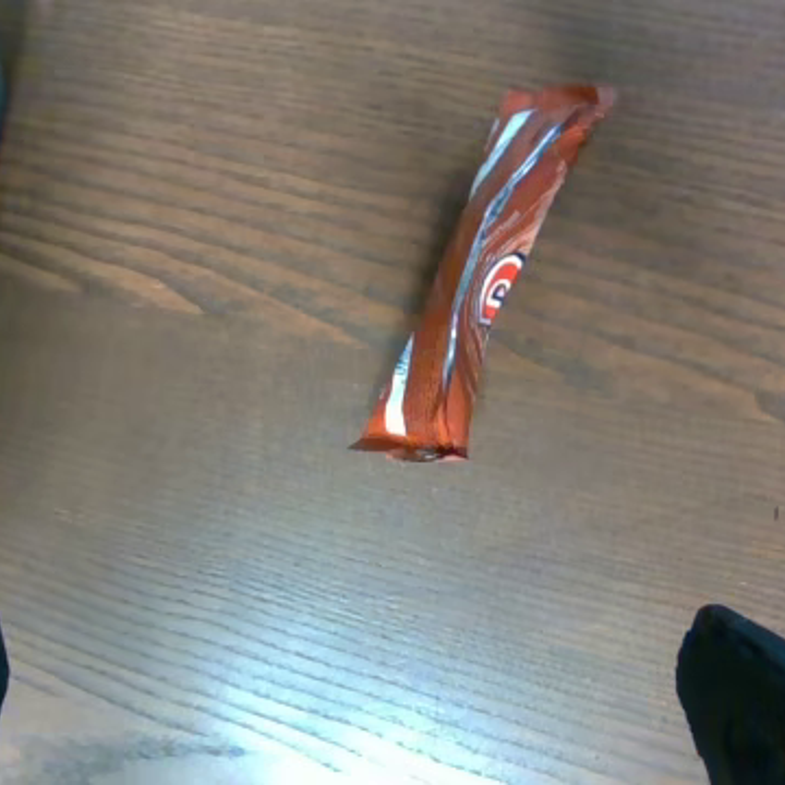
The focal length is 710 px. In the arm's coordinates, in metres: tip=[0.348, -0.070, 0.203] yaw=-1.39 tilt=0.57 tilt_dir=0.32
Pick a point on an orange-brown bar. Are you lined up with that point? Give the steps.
Orange-brown bar: pixel (417, 424)
Where the gripper would land: (379, 527)
Error right in the picture ≈ 0.016 m
Error up in the picture ≈ 0.042 m
Picture right, in the arm's axes = (cos(yaw), sin(yaw)) = (cos(-1.39), sin(-1.39)) = (0.180, -0.984)
Picture up, in the arm's axes = (-sin(yaw), cos(yaw)) = (0.984, 0.180)
Move = error right × picture right + error up × picture up = 0.016 × (0.180, -0.984) + 0.042 × (0.984, 0.180) = (0.044, -0.008) m
Target = tip + move = (0.348, -0.070) + (0.044, -0.008) = (0.392, -0.078) m
Length of the move = √(0.044² + (-0.008)²) = 0.045 m
Lined up (within 0.02 m)? 0.045 ≥ 0.02, so no
